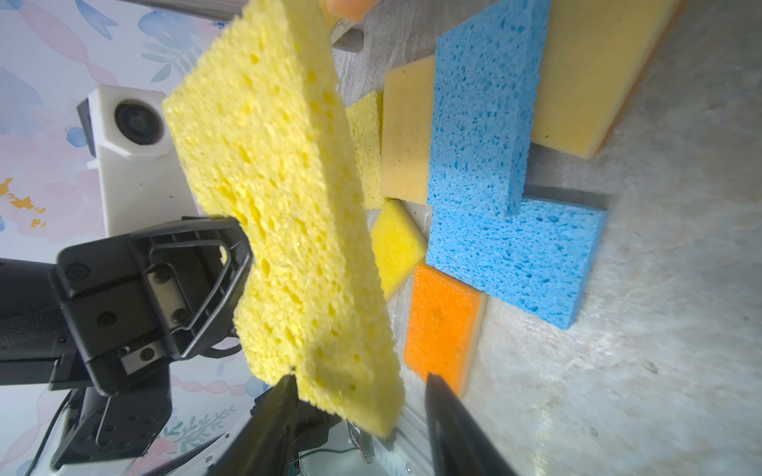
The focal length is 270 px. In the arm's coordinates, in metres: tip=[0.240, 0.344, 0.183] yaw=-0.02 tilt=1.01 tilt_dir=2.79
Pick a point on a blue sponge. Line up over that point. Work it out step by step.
Blue sponge: at (522, 256)
Spot straight below the gripper: (547, 292)
Offset right in the image: about -0.017 m
Offset up in the image: about 0.019 m
Image right, in the arm's axes = (cos(yaw), sin(yaw)) = (cos(-0.02), sin(-0.02)) = (1.000, -0.020)
Image up, in the arm's axes = (-sin(yaw), cos(yaw)) = (0.020, 1.000)
Move = offset right * image right + offset up * image up = -0.017 * (1.000, -0.020) + 0.019 * (0.020, 1.000) = (-0.017, 0.019) m
New position = tip + move = (0.240, 0.344) + (-0.017, 0.019) = (0.223, 0.363) m
Length of the move = sqrt((-0.017)^2 + 0.019^2) = 0.025 m
Lined up already (within 0.02 m)? 0.025 >= 0.02, so no
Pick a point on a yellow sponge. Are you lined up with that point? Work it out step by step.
Yellow sponge: at (400, 243)
Spot straight below the gripper: (547, 292)
Offset right in the image: about -0.136 m
Offset up in the image: about 0.008 m
Image right, in the arm's axes = (cos(yaw), sin(yaw)) = (cos(-0.02), sin(-0.02)) = (1.000, -0.020)
Image up, in the arm's axes = (-sin(yaw), cos(yaw)) = (0.020, 1.000)
Move = offset right * image right + offset up * image up = -0.136 * (1.000, -0.020) + 0.008 * (0.020, 1.000) = (-0.136, 0.011) m
New position = tip + move = (0.240, 0.344) + (-0.136, 0.011) = (0.104, 0.355) m
Length of the move = sqrt((-0.136)^2 + 0.011^2) = 0.136 m
Lined up (within 0.02 m)? 0.136 >= 0.02, so no
